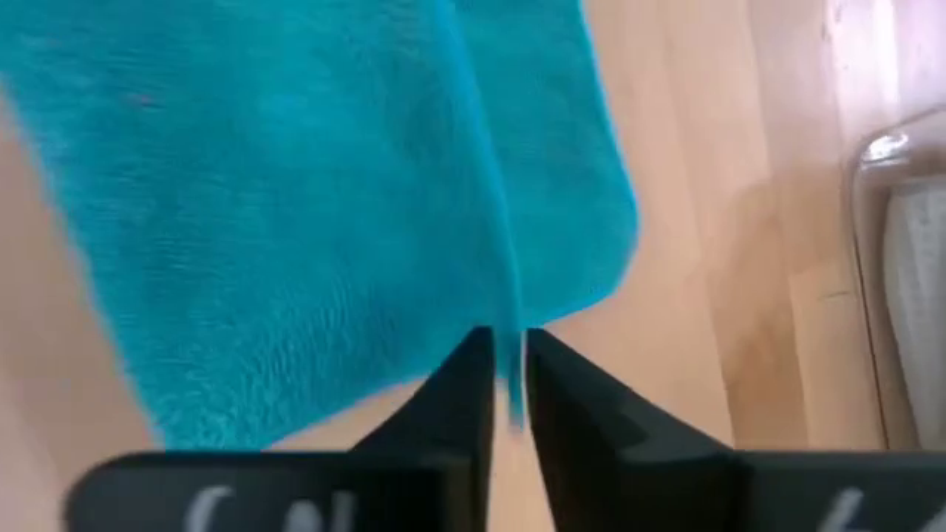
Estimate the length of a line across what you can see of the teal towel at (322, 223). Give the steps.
Actual size ≈ 18.4 cm
Opposite edges: (68, 223), (636, 223)
Apparent size = 636 - 68 = 568 px
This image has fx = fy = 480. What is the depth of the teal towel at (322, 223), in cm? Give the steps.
Distance from the camera = focal length × actual size / apparent size = 480 × 18.4 / 568 = 15.5 cm
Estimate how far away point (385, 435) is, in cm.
6.0
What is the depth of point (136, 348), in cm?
13.5
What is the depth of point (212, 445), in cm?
14.3
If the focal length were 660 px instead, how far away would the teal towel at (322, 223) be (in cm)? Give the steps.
Distance from the camera = focal length × actual size / apparent size = 660 × 18.4 / 568 = 21.4 cm
